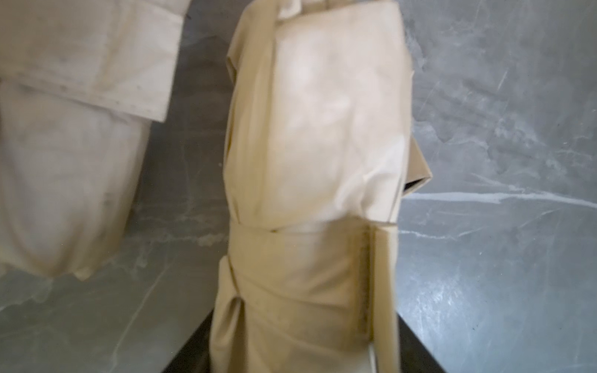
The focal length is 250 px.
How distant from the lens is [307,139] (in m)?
0.063

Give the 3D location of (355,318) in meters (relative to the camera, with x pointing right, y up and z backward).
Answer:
(0.015, -0.032, -0.066)

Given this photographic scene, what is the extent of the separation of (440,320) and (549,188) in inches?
4.15

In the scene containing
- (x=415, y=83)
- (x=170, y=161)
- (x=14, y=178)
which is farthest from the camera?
(x=415, y=83)

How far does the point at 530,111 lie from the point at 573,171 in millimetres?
47

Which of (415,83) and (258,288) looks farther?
(415,83)

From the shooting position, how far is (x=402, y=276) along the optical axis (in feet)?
0.437

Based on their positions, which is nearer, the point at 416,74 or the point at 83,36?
the point at 83,36

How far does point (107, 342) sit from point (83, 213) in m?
0.068

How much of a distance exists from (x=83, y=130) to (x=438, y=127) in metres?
0.156

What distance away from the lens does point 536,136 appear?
0.153 metres

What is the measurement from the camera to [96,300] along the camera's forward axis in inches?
4.13

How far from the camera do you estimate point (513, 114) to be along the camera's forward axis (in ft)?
0.492

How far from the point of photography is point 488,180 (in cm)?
14.5

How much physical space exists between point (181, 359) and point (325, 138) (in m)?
0.068

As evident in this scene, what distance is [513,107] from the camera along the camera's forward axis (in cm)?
15.0

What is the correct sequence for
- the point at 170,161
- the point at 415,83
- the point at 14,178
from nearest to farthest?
1. the point at 14,178
2. the point at 170,161
3. the point at 415,83

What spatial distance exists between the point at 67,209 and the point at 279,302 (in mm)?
61

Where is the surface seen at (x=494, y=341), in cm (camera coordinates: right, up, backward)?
(11.1, -8.2, -14.4)

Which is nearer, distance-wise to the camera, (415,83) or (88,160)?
(88,160)

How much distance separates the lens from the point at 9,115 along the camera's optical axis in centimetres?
5.6

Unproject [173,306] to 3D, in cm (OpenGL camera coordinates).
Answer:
(-5.5, -4.9, -11.1)

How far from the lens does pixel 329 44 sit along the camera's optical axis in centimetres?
6.4
